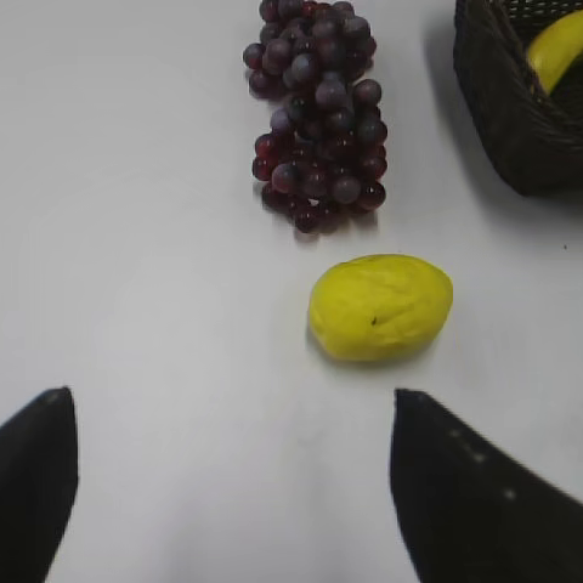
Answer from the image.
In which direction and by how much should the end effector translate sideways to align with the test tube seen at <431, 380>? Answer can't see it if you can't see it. can't see it
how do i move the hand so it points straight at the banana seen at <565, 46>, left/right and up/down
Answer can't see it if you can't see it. right 22.8 cm and up 7.4 cm
